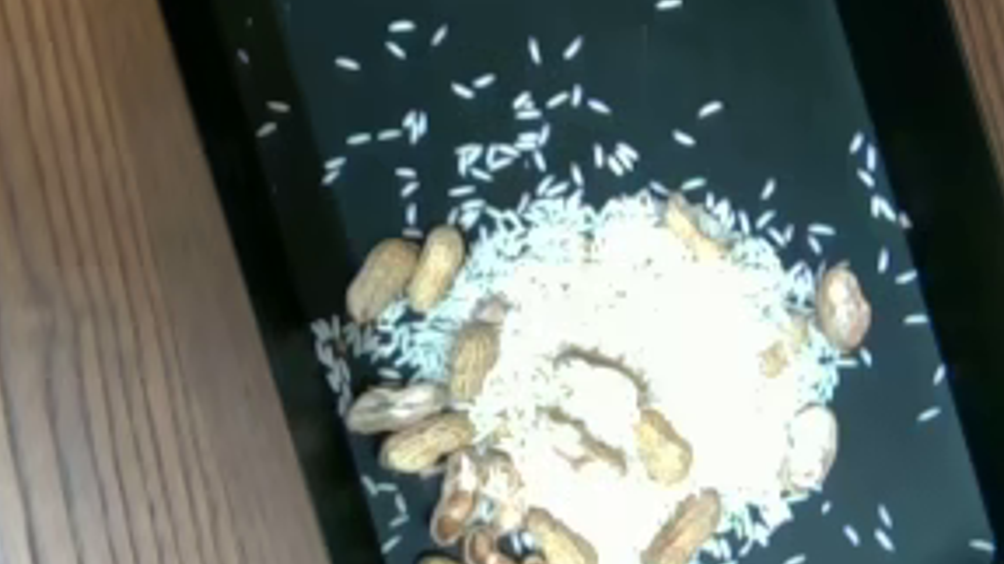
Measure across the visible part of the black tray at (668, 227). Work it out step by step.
True span ≈ 19.4 cm
Endpoints: (268, 348), (982, 134)
Span in the image = √((982 - 268)² + (348 - 134)²) = 745 px
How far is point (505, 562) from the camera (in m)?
0.322
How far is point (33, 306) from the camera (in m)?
0.336
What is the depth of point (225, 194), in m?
0.315
